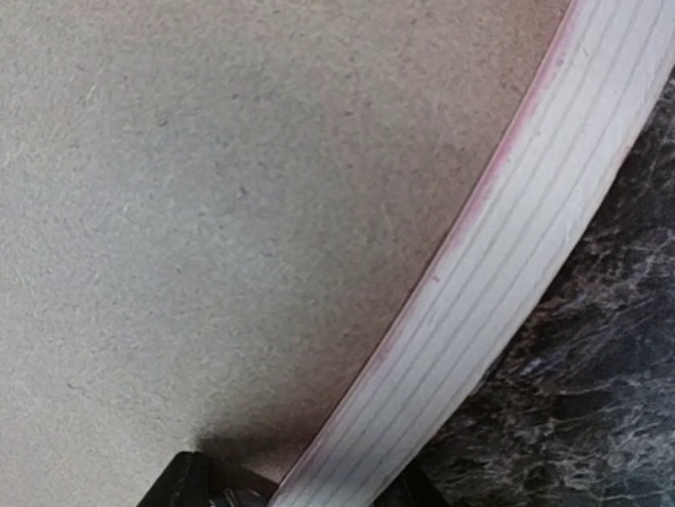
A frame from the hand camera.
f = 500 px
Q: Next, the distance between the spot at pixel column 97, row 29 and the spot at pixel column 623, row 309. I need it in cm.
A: 10.8
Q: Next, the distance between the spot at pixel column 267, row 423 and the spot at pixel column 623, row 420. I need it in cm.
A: 7.1
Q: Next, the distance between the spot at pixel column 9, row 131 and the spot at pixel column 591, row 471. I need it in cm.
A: 14.4
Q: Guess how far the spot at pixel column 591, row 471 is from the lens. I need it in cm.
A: 8.8
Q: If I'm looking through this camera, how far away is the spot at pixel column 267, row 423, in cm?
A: 9.4
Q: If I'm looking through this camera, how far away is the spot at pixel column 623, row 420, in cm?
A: 8.3
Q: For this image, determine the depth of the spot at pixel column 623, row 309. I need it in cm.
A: 7.7
